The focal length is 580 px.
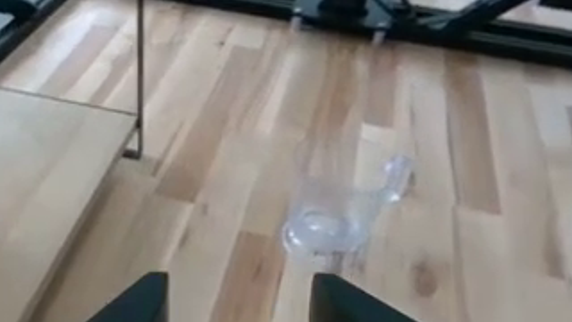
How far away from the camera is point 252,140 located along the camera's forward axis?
595 mm

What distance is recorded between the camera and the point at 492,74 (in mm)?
773

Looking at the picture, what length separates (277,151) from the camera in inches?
23.16

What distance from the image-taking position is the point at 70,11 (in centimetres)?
75.7

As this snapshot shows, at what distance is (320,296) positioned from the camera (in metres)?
0.100

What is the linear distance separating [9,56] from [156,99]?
19.3cm

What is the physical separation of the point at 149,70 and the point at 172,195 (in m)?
0.216

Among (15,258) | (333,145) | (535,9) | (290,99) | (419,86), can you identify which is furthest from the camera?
(535,9)

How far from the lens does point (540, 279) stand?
1.663ft

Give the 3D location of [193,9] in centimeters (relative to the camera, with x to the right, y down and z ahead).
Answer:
(-13.0, -20.8, 80.6)

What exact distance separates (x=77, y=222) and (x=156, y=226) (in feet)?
0.273

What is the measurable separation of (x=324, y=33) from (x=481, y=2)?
0.652 feet

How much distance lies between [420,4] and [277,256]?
53.5 cm

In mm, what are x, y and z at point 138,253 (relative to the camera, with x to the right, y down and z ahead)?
(-120, 75, 455)

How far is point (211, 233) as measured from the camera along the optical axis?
48.5cm

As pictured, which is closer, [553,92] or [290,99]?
[290,99]

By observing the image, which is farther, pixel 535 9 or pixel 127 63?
pixel 535 9

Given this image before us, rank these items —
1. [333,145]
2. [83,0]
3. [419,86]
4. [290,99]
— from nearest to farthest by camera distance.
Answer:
[333,145], [290,99], [419,86], [83,0]

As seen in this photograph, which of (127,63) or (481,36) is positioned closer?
(127,63)

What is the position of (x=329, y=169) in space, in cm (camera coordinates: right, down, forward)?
(4.0, 0.9, 57.8)

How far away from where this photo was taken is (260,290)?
1.467 ft

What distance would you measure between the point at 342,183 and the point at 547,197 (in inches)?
7.81

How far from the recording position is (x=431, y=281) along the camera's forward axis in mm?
485
